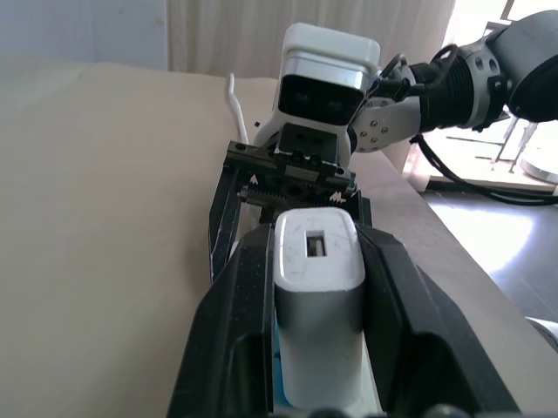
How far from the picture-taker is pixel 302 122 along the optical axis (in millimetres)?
200

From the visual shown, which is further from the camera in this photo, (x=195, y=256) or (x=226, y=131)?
(x=226, y=131)

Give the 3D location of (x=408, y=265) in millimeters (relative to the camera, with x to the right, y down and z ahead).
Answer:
(28, 12, 74)

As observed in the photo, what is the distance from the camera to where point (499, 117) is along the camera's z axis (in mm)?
273

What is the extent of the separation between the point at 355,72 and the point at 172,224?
0.14 metres

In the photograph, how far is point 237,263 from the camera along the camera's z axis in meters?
0.08

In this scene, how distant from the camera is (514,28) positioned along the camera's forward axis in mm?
254

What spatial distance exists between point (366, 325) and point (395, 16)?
1.37 meters

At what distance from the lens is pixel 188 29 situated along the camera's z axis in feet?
3.80

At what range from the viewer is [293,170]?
19.4cm

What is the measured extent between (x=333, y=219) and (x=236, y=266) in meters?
0.03

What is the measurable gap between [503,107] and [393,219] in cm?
12.5

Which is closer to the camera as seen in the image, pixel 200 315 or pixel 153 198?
pixel 200 315

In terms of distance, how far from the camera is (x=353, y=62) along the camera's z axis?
0.16m

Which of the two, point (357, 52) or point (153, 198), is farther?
point (153, 198)

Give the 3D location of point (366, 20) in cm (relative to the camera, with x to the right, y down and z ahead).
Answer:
(30.5, -66.3, 118.6)

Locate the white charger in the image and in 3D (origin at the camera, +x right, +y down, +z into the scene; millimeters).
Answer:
(319,308), at (9, 23, 79)

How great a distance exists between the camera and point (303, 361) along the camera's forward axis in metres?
0.09
